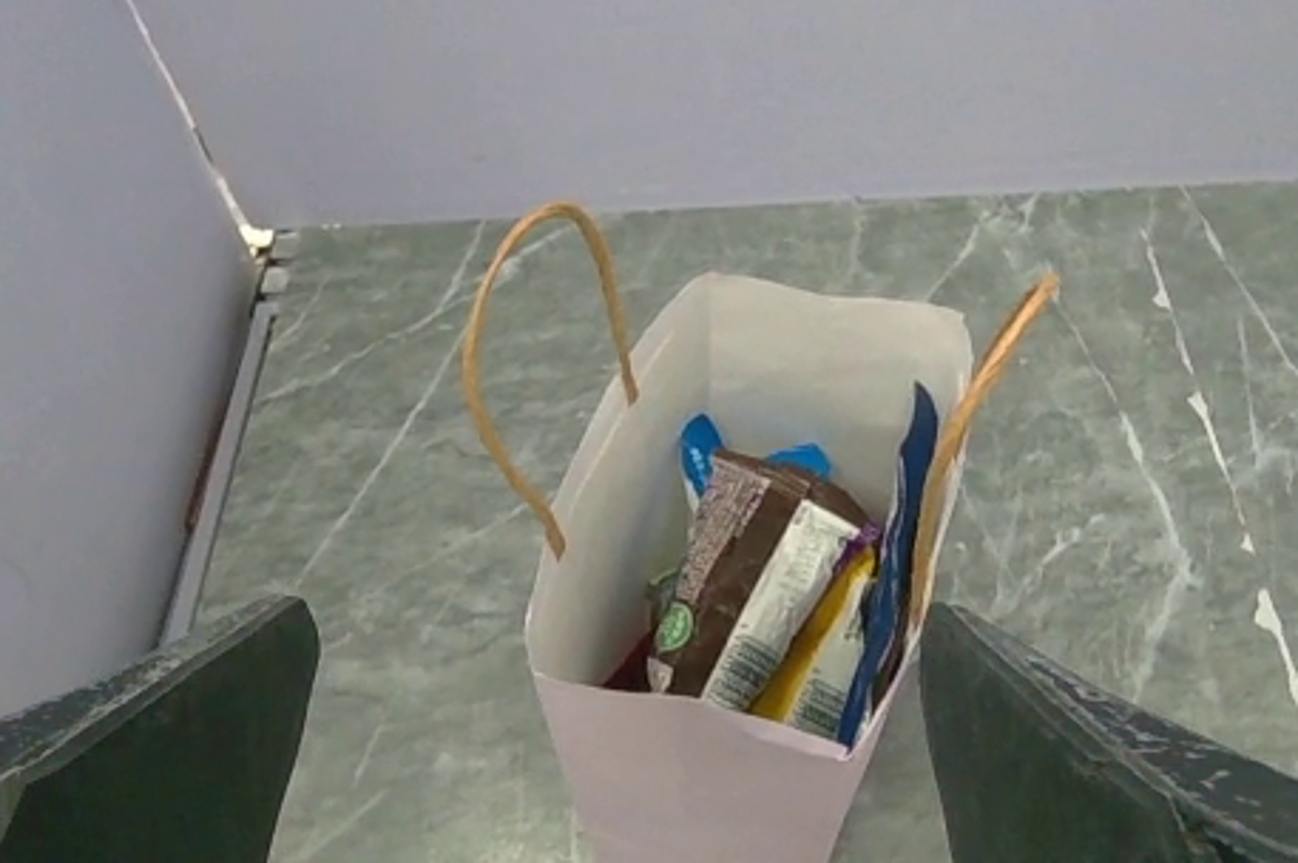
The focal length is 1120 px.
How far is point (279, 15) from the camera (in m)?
0.580
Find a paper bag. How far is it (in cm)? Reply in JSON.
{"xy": [711, 807], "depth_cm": 32.5}
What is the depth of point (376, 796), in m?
0.480
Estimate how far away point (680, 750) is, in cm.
29.7
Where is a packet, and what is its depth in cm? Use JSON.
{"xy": [776, 529], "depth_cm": 36.1}
